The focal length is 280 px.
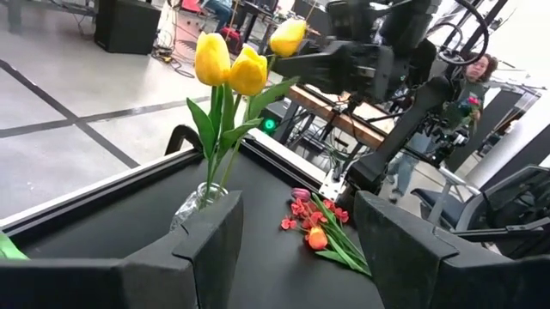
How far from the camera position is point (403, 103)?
2.088ft

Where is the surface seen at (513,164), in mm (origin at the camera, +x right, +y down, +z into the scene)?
(3032, 98, 3528)

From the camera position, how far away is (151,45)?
3412 millimetres

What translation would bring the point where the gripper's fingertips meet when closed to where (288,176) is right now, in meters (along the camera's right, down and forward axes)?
(0.021, 0.034, 0.652)

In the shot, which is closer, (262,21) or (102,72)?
(102,72)

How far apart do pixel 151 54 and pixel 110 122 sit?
1.817m

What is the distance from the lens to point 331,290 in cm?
50.9

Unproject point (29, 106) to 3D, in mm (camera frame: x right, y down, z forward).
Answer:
(-1664, -342, 1855)

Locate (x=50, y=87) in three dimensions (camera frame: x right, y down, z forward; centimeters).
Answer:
(-174.6, -53.8, 212.2)

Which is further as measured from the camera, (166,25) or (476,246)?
(166,25)

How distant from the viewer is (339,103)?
1.785 meters

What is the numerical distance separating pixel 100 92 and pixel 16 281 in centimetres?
282.3

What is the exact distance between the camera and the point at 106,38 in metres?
3.022

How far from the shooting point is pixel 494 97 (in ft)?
14.665

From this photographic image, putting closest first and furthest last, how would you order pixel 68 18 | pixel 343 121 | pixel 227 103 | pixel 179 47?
pixel 227 103 → pixel 343 121 → pixel 68 18 → pixel 179 47

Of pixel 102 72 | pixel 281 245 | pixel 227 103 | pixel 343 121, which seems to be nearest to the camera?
pixel 227 103

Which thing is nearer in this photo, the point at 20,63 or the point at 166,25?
the point at 20,63

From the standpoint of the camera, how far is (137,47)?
328.1 centimetres

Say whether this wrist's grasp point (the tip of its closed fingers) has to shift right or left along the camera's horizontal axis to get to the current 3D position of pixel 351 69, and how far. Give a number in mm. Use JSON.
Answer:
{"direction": "right", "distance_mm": 74}

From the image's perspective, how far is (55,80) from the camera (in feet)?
7.305

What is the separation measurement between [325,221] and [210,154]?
39.2cm

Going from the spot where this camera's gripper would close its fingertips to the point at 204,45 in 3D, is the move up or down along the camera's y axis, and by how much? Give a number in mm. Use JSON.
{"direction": "up", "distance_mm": 117}

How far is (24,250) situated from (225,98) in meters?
0.323

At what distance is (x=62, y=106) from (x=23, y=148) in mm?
568

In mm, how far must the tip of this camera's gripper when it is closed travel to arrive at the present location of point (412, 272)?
48

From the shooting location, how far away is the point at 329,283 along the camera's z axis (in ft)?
1.709

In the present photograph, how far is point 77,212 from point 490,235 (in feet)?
2.608
